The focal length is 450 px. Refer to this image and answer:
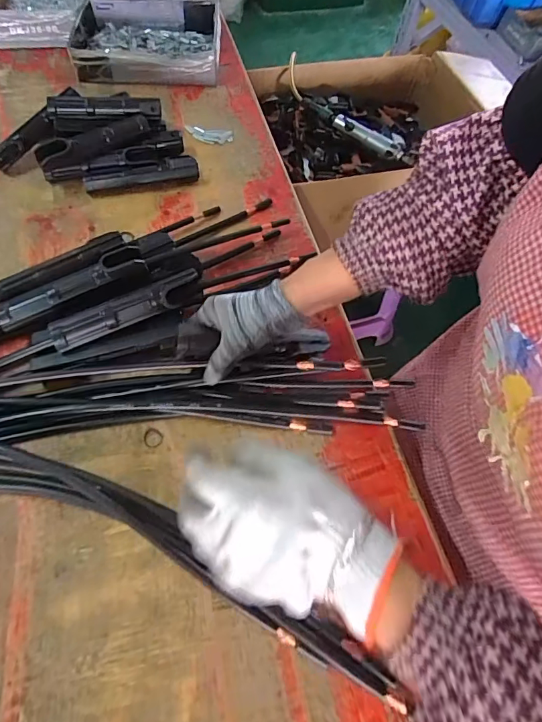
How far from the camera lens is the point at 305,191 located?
71.3 cm

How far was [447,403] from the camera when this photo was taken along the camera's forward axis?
51.1 cm

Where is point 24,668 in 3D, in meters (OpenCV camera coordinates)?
(-0.187, 0.215, 0.397)

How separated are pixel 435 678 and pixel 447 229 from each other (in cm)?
28.2

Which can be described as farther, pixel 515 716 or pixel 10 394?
pixel 10 394

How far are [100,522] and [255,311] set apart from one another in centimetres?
22.8

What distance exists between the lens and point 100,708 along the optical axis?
1.292 feet

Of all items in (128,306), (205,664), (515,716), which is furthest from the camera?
(128,306)

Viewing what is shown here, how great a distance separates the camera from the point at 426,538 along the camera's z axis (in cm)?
46.1

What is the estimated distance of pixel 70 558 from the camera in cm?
42.3

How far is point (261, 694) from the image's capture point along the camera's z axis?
40.8 cm

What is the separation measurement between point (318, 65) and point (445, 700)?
1.021m

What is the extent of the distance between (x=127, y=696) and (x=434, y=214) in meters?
0.433

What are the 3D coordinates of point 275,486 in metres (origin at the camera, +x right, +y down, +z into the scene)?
(0.002, 0.074, 0.332)

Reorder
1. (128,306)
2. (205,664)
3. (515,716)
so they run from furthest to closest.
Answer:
(128,306)
(205,664)
(515,716)

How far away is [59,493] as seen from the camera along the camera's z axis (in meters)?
0.423

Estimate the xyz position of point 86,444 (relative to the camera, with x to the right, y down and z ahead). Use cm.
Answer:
(-17.9, 6.8, 45.6)

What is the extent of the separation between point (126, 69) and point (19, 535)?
2.189 feet

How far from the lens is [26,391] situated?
1.492ft

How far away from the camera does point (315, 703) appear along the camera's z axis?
16.11 inches

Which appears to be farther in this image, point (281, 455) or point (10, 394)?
point (10, 394)

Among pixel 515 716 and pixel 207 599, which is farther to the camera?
pixel 207 599

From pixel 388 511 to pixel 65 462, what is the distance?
11.90 inches
